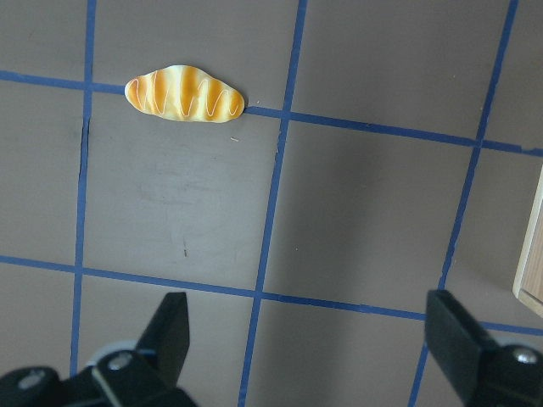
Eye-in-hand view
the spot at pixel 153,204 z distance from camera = 487 millimeters
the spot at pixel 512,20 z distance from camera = 440 millimeters
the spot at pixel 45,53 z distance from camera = 450 millimeters
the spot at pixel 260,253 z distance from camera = 500 millimeters
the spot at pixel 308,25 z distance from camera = 443 millimeters
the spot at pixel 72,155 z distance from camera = 475 millimeters
